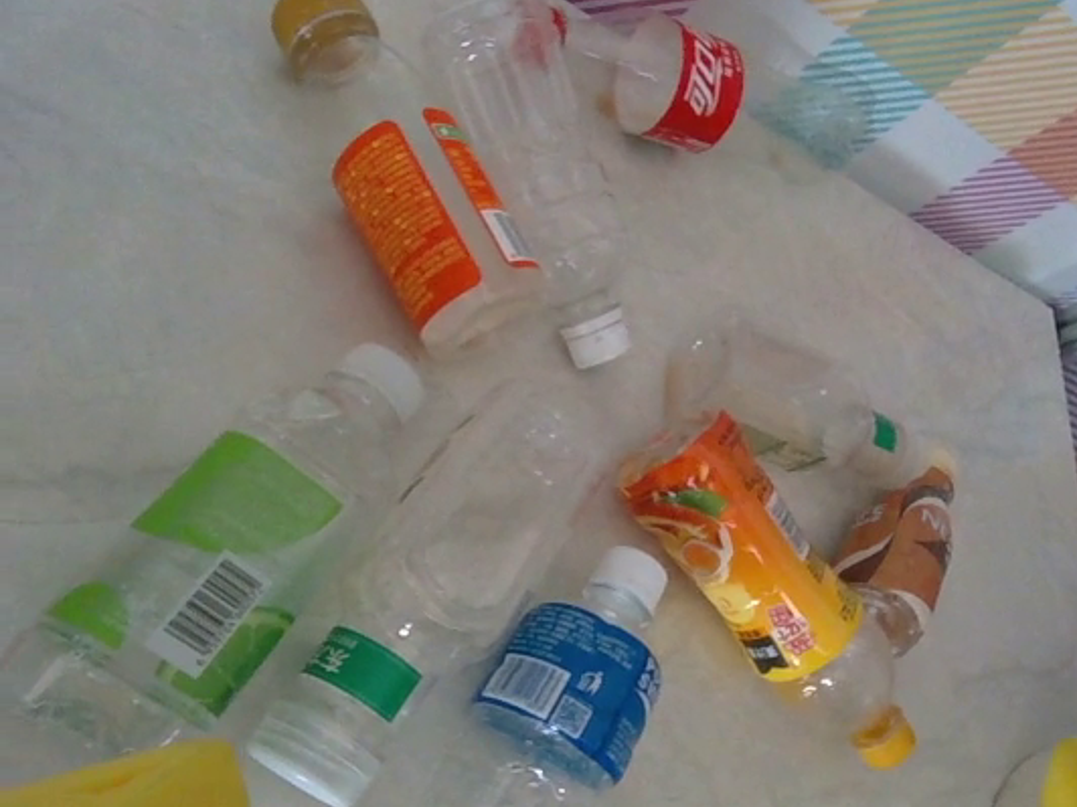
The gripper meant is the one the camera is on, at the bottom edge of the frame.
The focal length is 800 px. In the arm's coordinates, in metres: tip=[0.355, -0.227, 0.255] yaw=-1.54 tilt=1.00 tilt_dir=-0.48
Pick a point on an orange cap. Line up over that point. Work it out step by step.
Orange cap: pixel (883, 743)
Spot straight below the gripper: (221, 784)
Error right in the image ≈ 0.293 m
Error up in the image ≈ 0.018 m
Image right, in the arm's axes = (cos(yaw), sin(yaw)) = (cos(-1.54), sin(-1.54)) = (0.031, -1.000)
Image up, in the arm's axes = (-sin(yaw), cos(yaw)) = (1.000, 0.031)
Move = error right · image right + error up · image up = 0.293 · (0.031, -1.000) + 0.018 · (1.000, 0.031) = (0.027, -0.292) m
Target = tip + move = (0.355, -0.227) + (0.027, -0.292) = (0.382, -0.519) m
Length of the move = √(0.027² + (-0.292)²) = 0.293 m
Already lined up (within 0.02 m)? 0.293 ≥ 0.02, so no
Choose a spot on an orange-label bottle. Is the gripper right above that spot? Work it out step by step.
Orange-label bottle: pixel (709, 500)
Spot straight below the gripper: (221, 784)
Error right in the image ≈ 0.166 m
Error up in the image ≈ 0.117 m
Image right, in the arm's axes = (cos(yaw), sin(yaw)) = (cos(-1.54), sin(-1.54)) = (0.031, -1.000)
Image up, in the arm's axes = (-sin(yaw), cos(yaw)) = (1.000, 0.031)
Move = error right · image right + error up · image up = 0.166 · (0.031, -1.000) + 0.117 · (1.000, 0.031) = (0.122, -0.162) m
Target = tip + move = (0.355, -0.227) + (0.122, -0.162) = (0.477, -0.389) m
Length of the move = √(0.122² + (-0.162)²) = 0.203 m
Lined up (within 0.02 m)? 0.203 ≥ 0.02, so no
